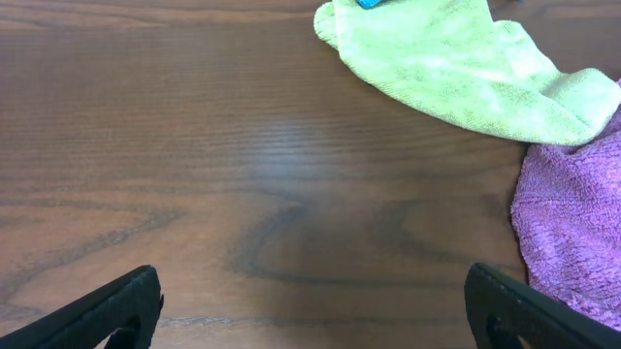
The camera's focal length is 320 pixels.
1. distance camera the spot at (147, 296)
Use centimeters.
9.0 centimeters
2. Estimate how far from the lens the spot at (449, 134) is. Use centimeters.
24.0 centimeters
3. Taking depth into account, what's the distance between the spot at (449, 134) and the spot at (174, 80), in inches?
8.8 inches
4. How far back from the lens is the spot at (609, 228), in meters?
0.175 meters
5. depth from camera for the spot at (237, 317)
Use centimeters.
18.0 centimeters
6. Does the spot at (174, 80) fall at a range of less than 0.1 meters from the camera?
No
